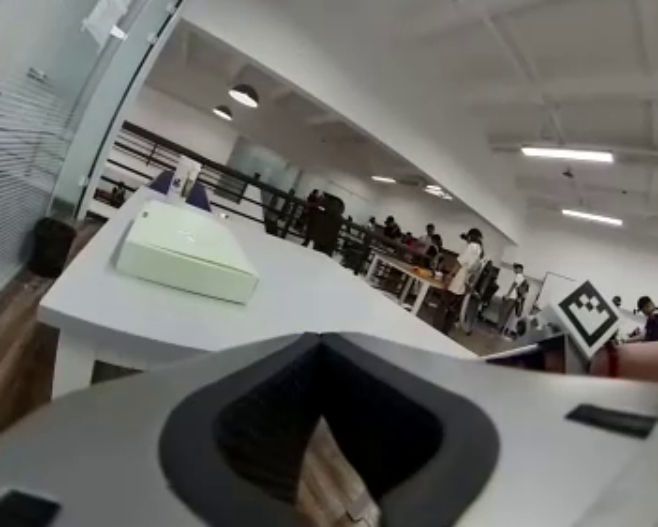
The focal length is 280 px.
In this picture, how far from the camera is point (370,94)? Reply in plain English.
It's roughly 2.92 metres from the lens.
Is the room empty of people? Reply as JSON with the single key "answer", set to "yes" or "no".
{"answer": "no"}
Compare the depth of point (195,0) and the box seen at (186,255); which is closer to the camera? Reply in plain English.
The box seen at (186,255), I think.
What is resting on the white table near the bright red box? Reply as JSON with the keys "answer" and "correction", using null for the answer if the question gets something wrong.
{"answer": null, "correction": "The box on the white table is pale green, not bright red."}
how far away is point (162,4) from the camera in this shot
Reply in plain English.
1.30 metres.
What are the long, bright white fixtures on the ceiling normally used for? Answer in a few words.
Lighting the room
